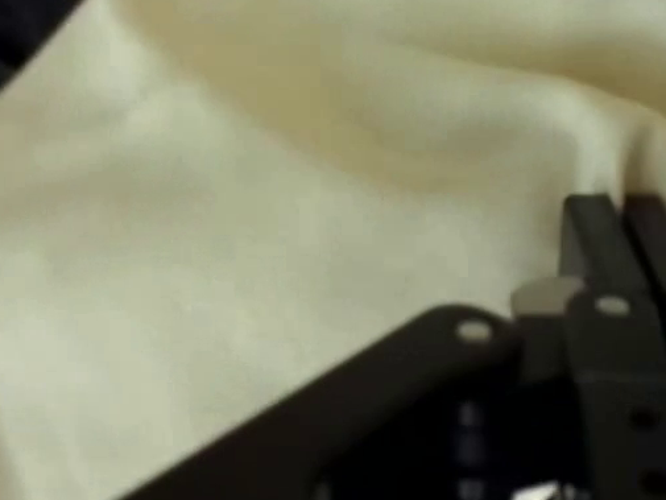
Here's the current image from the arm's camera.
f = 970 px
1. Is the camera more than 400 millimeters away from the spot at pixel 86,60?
no
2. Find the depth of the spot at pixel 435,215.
177 millimeters
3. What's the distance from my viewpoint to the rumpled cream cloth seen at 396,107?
188 millimeters
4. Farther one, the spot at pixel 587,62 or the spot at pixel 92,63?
the spot at pixel 92,63
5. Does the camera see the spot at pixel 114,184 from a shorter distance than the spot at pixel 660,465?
no
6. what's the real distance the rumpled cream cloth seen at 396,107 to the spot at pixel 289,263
37 millimeters
